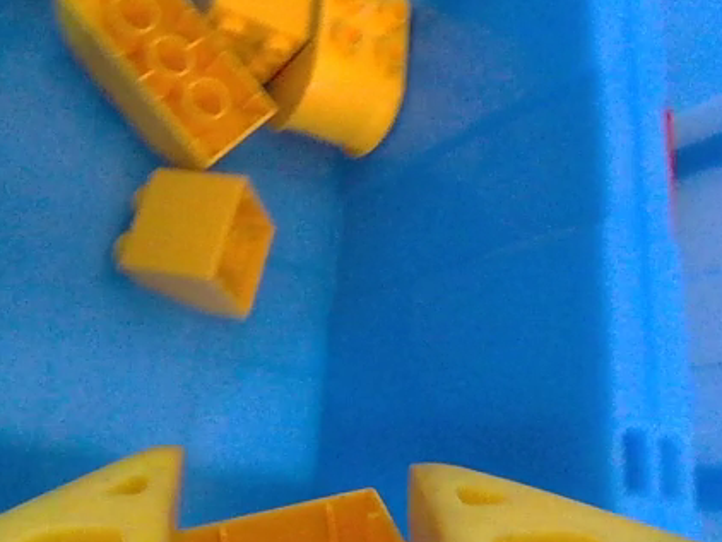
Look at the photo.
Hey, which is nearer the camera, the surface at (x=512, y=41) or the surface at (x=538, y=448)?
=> The surface at (x=538, y=448).
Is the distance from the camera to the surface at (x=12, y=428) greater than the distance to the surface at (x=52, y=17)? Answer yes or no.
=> No.
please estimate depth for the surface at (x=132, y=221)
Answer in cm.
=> 19.6 centimetres.
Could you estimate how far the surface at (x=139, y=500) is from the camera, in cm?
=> 7.5 centimetres.
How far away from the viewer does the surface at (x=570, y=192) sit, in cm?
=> 15.3 centimetres.
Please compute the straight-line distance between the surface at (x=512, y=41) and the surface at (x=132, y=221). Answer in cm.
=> 11.9 centimetres.
